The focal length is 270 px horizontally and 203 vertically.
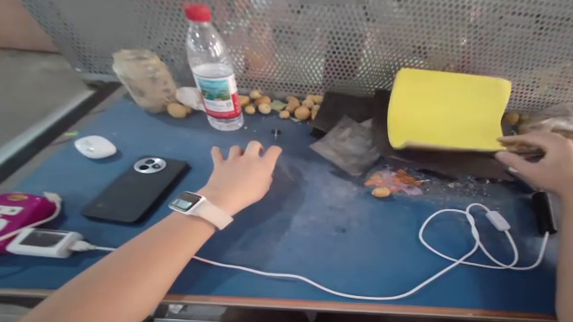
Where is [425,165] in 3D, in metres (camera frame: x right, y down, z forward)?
(0.252, 0.010, 0.481)

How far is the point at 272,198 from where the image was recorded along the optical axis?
410 millimetres

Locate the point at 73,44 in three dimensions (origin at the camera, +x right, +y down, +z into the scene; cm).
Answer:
(-40.3, -27.8, 68.0)

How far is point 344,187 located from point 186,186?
24.9 cm

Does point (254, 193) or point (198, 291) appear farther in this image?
point (254, 193)

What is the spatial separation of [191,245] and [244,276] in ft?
0.253

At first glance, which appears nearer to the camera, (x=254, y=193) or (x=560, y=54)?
(x=254, y=193)

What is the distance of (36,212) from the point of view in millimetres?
370

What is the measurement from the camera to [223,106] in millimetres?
533

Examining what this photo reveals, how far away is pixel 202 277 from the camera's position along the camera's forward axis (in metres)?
0.298

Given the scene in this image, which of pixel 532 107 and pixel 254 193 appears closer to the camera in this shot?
pixel 254 193

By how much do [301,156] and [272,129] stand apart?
115mm

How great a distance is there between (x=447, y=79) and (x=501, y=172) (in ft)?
0.797

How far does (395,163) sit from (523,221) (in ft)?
0.784

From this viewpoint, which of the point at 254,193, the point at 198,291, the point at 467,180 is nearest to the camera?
the point at 198,291

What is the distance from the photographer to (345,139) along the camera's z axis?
0.505 meters

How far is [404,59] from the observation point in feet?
1.984

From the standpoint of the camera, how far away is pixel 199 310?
94.8 cm

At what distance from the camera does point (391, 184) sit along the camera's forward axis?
44.3 centimetres

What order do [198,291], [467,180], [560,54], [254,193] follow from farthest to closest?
[560,54]
[467,180]
[254,193]
[198,291]

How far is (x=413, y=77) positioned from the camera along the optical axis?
0.534m

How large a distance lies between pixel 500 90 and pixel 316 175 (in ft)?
1.338

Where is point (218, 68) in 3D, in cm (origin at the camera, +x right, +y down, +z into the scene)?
(-10.1, -18.1, 50.9)
